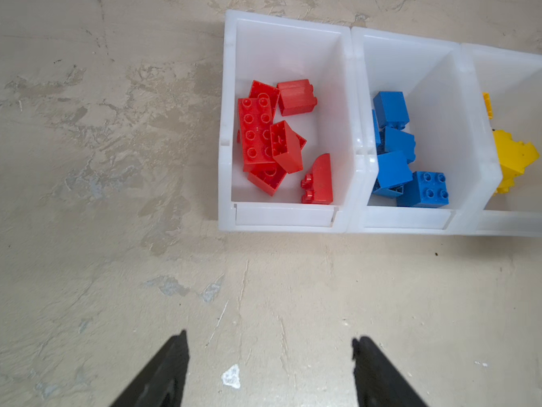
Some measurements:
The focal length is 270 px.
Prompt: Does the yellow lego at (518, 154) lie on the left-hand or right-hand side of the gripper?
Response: right

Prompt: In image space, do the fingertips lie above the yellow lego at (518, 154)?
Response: no

